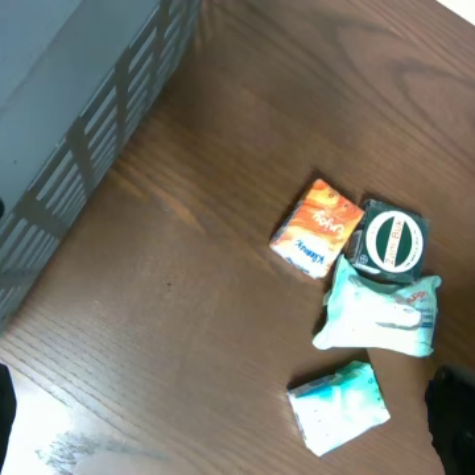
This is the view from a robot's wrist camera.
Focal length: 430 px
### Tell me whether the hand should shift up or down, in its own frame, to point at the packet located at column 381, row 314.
down

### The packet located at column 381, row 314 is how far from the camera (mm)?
365

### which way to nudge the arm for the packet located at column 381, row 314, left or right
right

